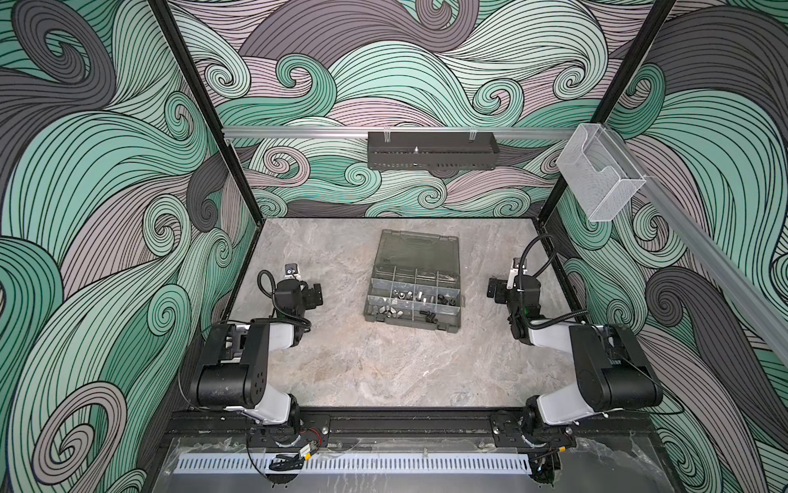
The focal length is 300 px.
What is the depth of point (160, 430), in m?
0.738
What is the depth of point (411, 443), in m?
0.736
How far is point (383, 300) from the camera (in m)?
0.980
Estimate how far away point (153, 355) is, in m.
0.723
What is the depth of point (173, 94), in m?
0.788
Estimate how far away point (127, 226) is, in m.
0.647
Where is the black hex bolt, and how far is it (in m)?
(430, 318), 0.934 m
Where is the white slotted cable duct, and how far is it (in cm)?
(308, 463), 71.2 cm
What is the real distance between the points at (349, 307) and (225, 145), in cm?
67.6
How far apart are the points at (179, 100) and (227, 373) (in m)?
0.754
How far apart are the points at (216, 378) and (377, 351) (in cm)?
50.7
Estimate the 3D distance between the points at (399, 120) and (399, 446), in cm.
92.3
